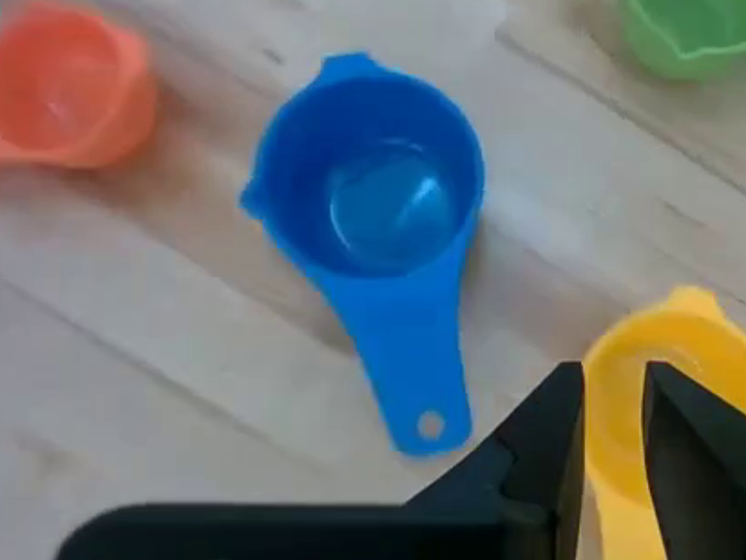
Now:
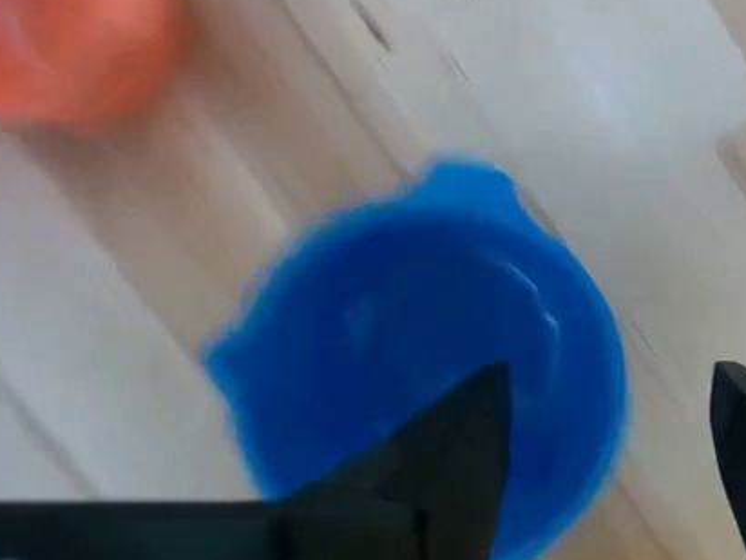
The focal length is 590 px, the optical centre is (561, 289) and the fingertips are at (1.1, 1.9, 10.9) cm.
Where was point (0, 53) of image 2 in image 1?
[64, 130]
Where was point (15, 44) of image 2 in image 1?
[70, 125]
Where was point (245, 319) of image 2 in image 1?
[254, 171]
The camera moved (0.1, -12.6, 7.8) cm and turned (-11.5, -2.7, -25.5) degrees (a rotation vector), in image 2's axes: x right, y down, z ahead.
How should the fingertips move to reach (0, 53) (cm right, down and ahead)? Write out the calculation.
Same point in image 1: (64, 130)
Lens distortion: small
With the camera's turn undone = (64, 130) rotated by (11.5, 2.7, 25.5) degrees = (206, -211)
Shift in y = -211 − 53 = -264 px
Pixels from centre = -211 − 289 = -500 px
Depth = (focal length × move down − pixels from centre × move ahead) / shift = (590 × (-12.6) − (-500) × 7.8) / (-264) = (-7434 − (-3900)) / (-264) = -3534 / (-264) = 13.4 cm
Right of the camera ≈ -12.9 cm
Down from the camera ≈ -5.4 cm
Offset = (right, down, depth) − fingertips = (-12.9, -5.4, 13.4) − (1.1, 1.9, 10.9) = (-14.0, -7.3, 2.5) cm
Between the fingers? no
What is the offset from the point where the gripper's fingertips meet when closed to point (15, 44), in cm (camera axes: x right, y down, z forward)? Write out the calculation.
Same point in image 1: (70, 125)
Lens distortion: small
With the camera's turn undone = (70, 125) rotated by (11.5, 2.7, 25.5) degrees = (214, -214)
Shift in y = -214 − 44 = -258 px
Pixels from centre = -214 − 289 = -503 px
Depth = (focal length × move down − pixels from centre × move ahead) / shift = (590 × (-12.6) − (-503) × 7.8) / (-258) = (-7434 − (-3923.4)) / (-258) = -3510.6 / (-258) = 13.6 cm
Right of the camera = (x − centre x) × depth / focal length = (15 − 561) × 13.6 / 590 = -12.6 cm
Down from the camera = (y − centre y) × depth / focal length = (44 − 289) × 13.6 / 590 = -5.6 cm
Offset = (right, down, depth) − fingertips = (-12.6, -5.6, 13.6) − (1.1, 1.9, 10.9) = (-13.7, -7.5, 2.7) cm
Between the fingers? no
